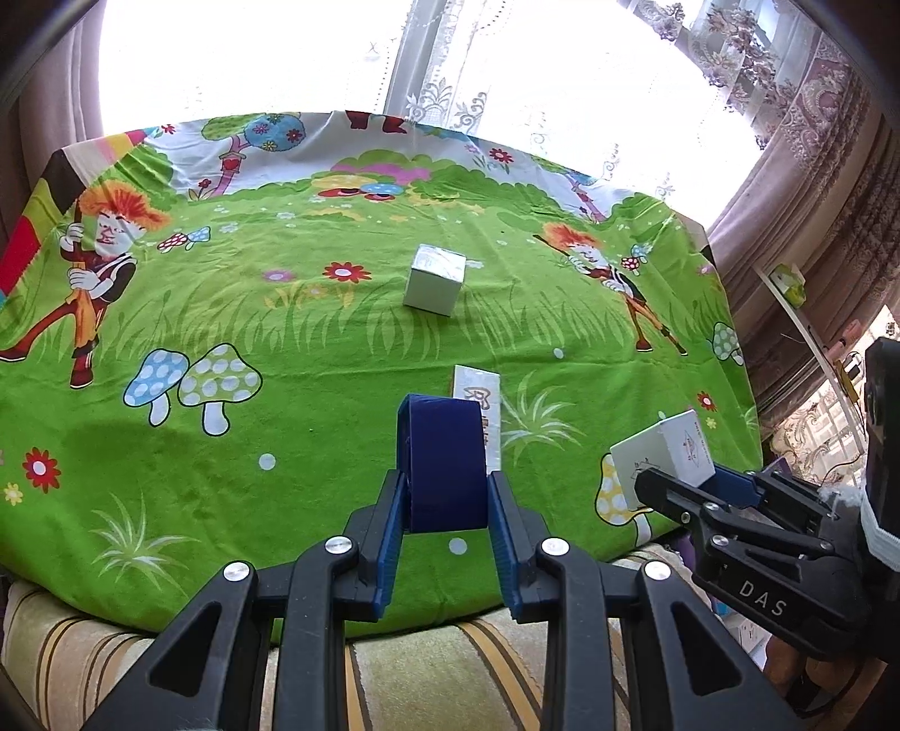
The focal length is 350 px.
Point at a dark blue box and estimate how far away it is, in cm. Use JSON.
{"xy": [439, 432], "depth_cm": 11.9}
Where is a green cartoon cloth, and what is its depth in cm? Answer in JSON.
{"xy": [214, 351], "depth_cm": 19.7}
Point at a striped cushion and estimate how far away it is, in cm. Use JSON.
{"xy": [476, 673], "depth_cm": 10.4}
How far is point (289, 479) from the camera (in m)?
0.17
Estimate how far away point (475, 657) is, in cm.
11.5
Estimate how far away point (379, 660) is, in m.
0.12
